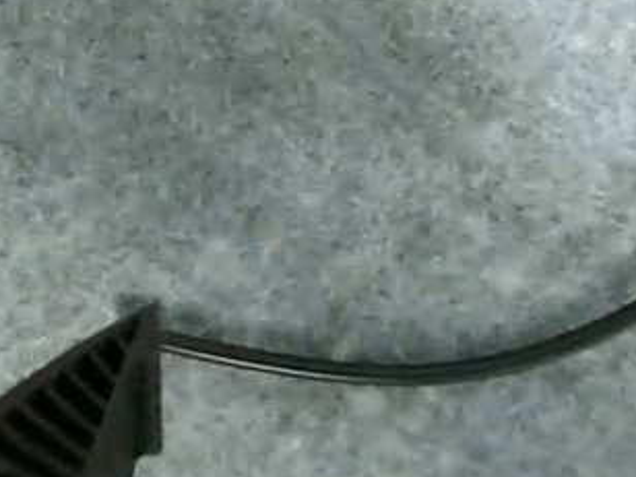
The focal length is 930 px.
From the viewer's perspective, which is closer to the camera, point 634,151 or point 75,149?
point 75,149

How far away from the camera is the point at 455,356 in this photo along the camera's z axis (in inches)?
6.73

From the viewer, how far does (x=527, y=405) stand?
0.569ft

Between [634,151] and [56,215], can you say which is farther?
[634,151]

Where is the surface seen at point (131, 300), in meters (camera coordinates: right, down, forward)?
(-0.032, 0.011, 0.160)

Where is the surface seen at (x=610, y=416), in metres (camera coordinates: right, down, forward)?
(0.052, 0.032, 0.176)

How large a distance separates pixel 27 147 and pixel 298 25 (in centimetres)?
5.4

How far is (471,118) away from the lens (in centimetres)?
17.5

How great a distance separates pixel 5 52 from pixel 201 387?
0.068 meters

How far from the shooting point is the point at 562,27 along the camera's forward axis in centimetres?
18.1

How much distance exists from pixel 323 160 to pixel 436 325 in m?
0.036

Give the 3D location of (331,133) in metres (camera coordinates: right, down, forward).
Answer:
(0.002, -0.019, 0.170)

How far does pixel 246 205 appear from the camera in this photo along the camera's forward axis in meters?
0.165

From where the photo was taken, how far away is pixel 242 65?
167 mm

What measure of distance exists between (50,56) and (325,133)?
5.1cm

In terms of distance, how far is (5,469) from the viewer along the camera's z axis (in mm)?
97

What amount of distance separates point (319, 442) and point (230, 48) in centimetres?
7.2

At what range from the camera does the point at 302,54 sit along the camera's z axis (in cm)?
17.0

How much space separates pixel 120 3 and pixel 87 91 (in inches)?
0.68

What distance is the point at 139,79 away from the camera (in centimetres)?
16.3

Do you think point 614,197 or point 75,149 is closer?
point 75,149
